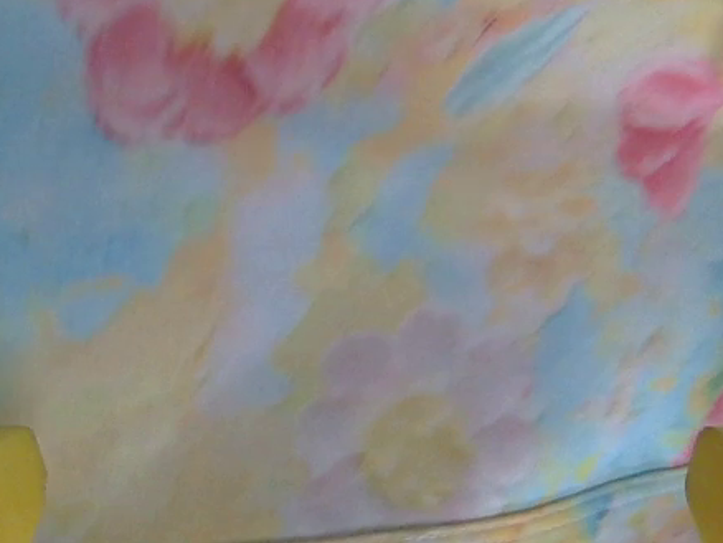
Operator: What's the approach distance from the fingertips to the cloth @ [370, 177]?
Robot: About 0.047 metres.
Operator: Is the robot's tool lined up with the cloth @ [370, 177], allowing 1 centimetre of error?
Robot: no
